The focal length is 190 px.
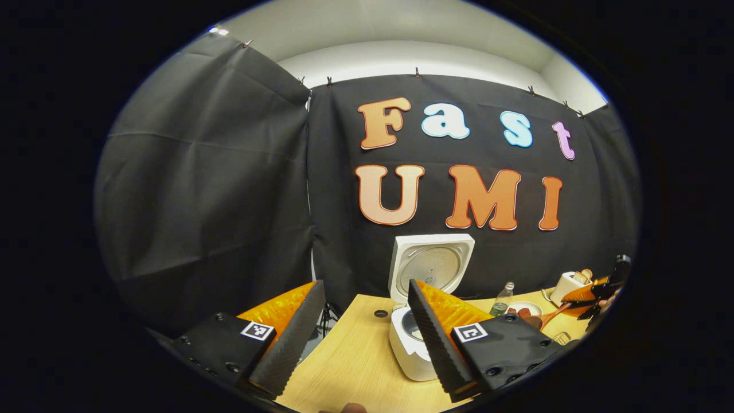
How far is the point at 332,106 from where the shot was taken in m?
0.888

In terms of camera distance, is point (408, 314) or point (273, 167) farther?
point (273, 167)

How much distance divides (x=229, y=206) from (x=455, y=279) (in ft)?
2.513

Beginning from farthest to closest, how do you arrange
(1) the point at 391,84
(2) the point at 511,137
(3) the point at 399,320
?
(1) the point at 391,84 > (2) the point at 511,137 > (3) the point at 399,320

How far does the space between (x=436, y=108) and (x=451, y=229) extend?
26.34 inches

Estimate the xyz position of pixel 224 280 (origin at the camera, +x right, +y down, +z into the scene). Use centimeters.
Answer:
(-48.9, 27.4, 43.6)

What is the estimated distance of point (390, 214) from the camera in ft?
2.727

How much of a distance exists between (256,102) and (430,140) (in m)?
0.803

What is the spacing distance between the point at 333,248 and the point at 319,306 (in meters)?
0.864

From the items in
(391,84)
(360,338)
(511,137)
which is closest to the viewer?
(360,338)

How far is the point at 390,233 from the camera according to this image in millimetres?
847

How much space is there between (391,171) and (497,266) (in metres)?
0.735

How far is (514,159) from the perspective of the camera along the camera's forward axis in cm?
63.2

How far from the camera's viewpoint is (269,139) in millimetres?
665

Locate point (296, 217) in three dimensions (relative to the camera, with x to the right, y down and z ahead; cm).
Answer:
(-35.4, 4.4, 85.2)

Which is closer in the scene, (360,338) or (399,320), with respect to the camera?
(399,320)

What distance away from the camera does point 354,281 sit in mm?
999

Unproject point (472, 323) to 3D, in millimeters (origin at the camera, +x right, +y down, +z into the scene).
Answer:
(58, 72, 71)

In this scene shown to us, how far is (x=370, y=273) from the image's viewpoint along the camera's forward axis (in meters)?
0.924

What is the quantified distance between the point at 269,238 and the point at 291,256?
17.8 cm

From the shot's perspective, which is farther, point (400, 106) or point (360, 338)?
point (400, 106)

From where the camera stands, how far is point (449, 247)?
0.429 metres

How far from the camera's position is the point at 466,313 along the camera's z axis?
8.2cm
